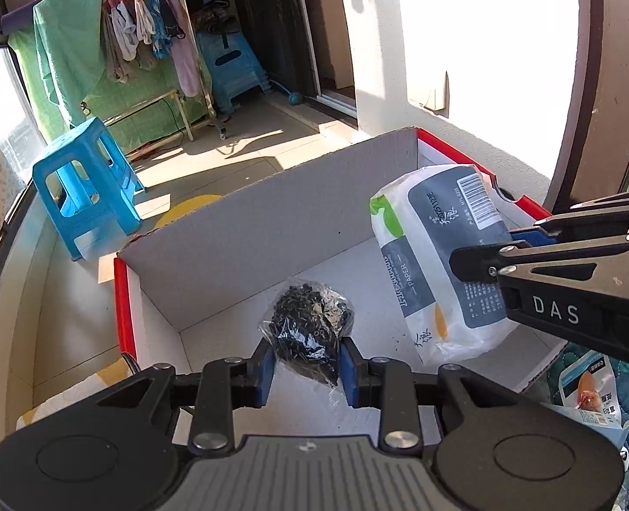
The depth of the spot at pixel (110, 99) minus the depth of the spot at pixel (258, 223) comes out to 40.9 in.
Going straight from the spot at pixel (311, 308) to the spot at pixel (361, 120) covers 43.0 in.
The spot at pixel (110, 169) has a depth from the camera of 39.3 in.
The spot at pixel (110, 99) and the spot at pixel (258, 223) are 64.5 in apart.
The actual distance between the spot at pixel (47, 314) and the spot at pixel (110, 169) is close to 23.4 in.
Between the spot at pixel (311, 308) and the spot at pixel (106, 219), the one that lies farther from the camera is the spot at pixel (106, 219).
